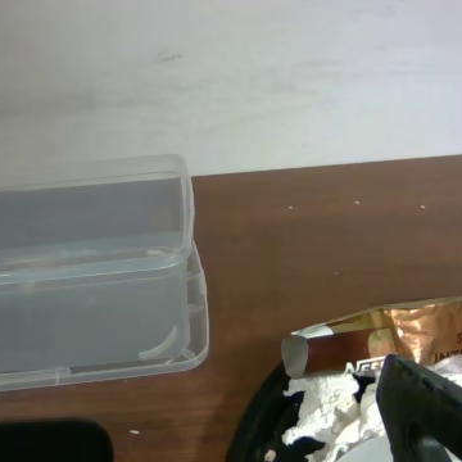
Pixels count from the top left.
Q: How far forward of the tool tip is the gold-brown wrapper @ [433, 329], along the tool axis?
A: 13.9 centimetres.
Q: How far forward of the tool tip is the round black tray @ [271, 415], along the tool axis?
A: 11.0 centimetres.
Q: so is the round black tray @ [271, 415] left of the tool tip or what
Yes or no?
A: no
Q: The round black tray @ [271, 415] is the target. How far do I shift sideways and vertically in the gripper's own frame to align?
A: It's 5.7 centimetres right and 14.2 centimetres down.
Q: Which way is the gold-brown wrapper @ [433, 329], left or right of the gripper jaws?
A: Hmm, right.
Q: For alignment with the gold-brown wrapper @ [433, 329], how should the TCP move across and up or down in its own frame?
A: It's 16.1 centimetres right and 9.9 centimetres down.
